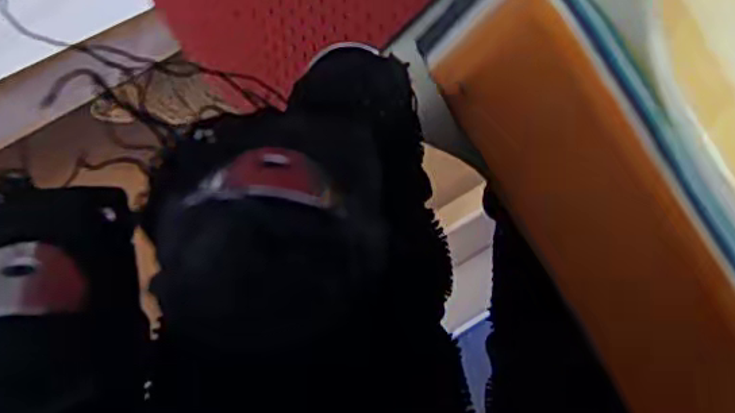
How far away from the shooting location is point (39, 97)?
1.623ft

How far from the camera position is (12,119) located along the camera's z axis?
0.499 meters

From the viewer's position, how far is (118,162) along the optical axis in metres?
0.517

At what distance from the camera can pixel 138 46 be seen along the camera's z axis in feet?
1.638

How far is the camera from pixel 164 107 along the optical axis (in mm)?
522
